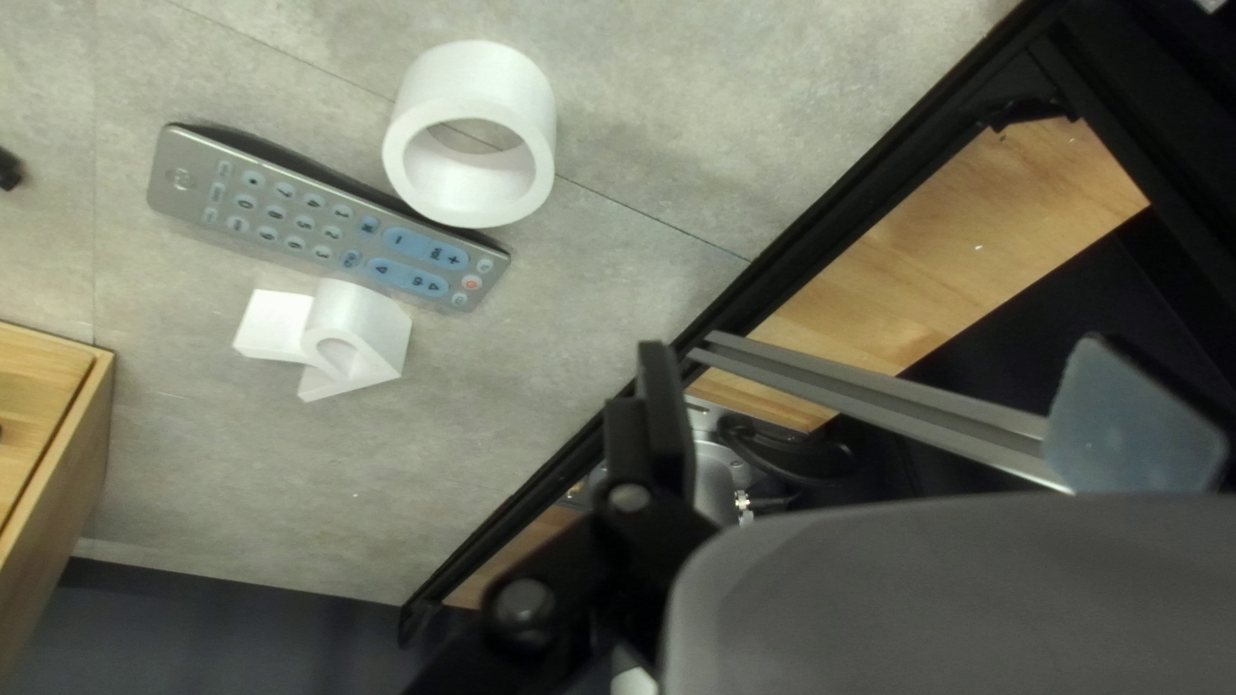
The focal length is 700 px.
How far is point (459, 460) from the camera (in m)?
0.529
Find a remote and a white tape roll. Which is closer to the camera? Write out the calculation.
Remote: pixel (234, 184), depth ≈ 28.9 cm
White tape roll: pixel (470, 80), depth ≈ 25.3 cm
Compare the depths: 25.3 < 28.9
Closer: white tape roll
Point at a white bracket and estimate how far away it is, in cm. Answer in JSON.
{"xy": [337, 329], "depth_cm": 34.5}
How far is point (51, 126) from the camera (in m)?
0.297
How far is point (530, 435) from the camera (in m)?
0.503
